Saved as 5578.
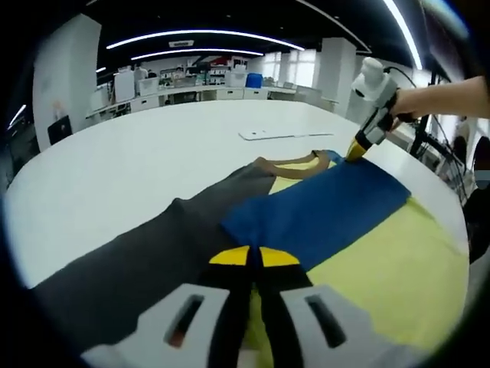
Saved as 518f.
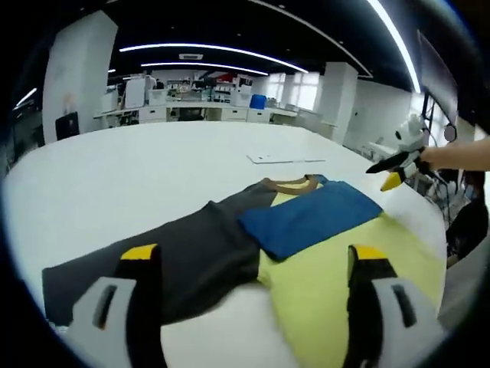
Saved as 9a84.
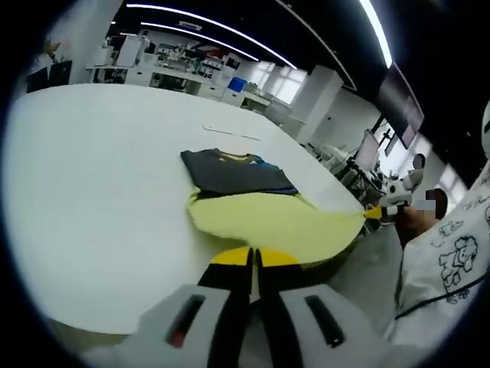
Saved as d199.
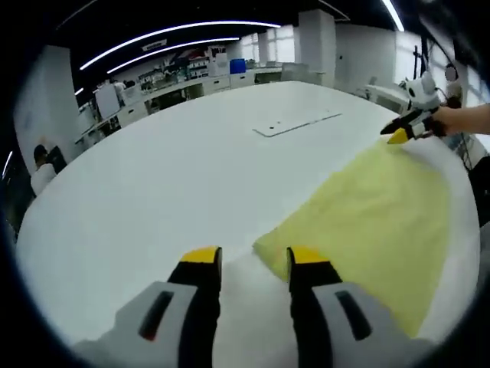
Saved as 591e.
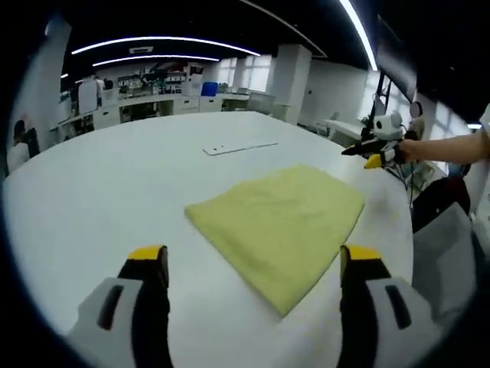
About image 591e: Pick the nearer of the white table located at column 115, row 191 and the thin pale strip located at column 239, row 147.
From the camera's viewpoint, the closer of the white table located at column 115, row 191 and the thin pale strip located at column 239, row 147 is the white table.
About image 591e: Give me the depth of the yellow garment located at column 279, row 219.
The z-distance from the camera to the yellow garment located at column 279, row 219 is 262 mm.
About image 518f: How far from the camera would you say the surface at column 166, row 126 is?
The surface at column 166, row 126 is at a depth of 706 mm.
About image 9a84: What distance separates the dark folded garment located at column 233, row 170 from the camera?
The distance between the lens and the dark folded garment located at column 233, row 170 is 435 mm.
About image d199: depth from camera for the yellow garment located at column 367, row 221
The yellow garment located at column 367, row 221 has a depth from the camera of 145 mm.
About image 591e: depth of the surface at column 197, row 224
Along the camera's viewing axis, the surface at column 197, row 224 is 227 mm out.
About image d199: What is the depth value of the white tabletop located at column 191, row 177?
The white tabletop located at column 191, row 177 has a depth from the camera of 236 mm.
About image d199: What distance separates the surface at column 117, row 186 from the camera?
The distance between the lens and the surface at column 117, row 186 is 235 mm.
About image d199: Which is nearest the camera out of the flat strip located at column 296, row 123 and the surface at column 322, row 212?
Depth-wise, of the flat strip located at column 296, row 123 and the surface at column 322, row 212, the nearer is the surface at column 322, row 212.
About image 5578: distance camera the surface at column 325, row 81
Measured from the camera, the surface at column 325, row 81 is 3374 mm away.
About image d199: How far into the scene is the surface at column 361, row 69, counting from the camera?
The camera is separated from the surface at column 361, row 69 by 2952 mm.
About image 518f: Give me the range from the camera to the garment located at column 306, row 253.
The z-distance from the camera to the garment located at column 306, row 253 is 189 mm.
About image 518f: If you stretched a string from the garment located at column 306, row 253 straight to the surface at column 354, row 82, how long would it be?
The straight-line distance between the garment located at column 306, row 253 and the surface at column 354, row 82 is 5064 mm.
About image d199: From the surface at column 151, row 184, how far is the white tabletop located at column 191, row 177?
The distance of the surface at column 151, row 184 from the white tabletop located at column 191, row 177 is about 77 mm.
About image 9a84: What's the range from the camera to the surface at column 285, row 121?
The depth of the surface at column 285, row 121 is 2849 mm.
